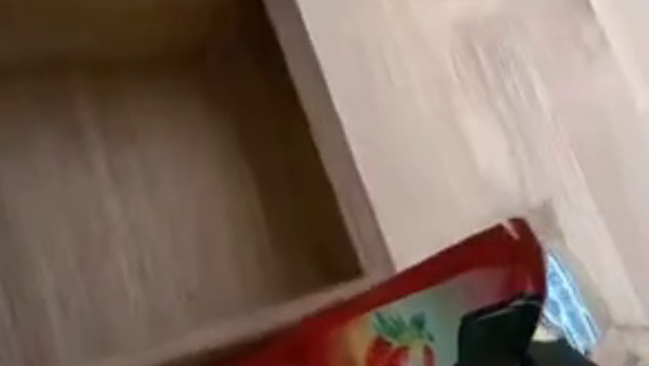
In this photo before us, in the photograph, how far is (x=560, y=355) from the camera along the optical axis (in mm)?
89

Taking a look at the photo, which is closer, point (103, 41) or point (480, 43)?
point (103, 41)

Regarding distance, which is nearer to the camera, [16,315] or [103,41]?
[16,315]

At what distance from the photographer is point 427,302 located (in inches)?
4.72

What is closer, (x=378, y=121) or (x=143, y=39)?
(x=143, y=39)

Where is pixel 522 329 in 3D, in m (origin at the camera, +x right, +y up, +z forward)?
(0.028, -0.021, 0.098)

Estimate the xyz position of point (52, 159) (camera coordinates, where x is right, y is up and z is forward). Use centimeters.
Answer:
(-6.3, 0.5, 18.5)

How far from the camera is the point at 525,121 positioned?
0.254 metres

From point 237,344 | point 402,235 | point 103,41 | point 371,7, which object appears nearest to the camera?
point 237,344

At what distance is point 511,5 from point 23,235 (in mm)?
187

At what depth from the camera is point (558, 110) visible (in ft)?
0.860

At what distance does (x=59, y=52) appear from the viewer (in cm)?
18.9

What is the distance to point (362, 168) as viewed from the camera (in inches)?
8.63

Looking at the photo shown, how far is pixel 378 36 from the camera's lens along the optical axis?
0.792 ft

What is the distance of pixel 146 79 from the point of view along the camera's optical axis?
0.200 metres

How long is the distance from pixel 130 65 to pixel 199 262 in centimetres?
5.5

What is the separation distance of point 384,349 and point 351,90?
0.388ft

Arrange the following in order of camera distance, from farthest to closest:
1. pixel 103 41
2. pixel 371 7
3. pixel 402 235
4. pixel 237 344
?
pixel 371 7 > pixel 402 235 > pixel 103 41 > pixel 237 344

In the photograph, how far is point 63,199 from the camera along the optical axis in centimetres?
18.2

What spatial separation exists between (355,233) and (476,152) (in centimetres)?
6.3

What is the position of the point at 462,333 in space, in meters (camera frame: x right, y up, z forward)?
(0.021, -0.022, 0.105)

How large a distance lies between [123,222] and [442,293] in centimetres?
9.6

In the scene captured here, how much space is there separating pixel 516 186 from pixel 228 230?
102mm
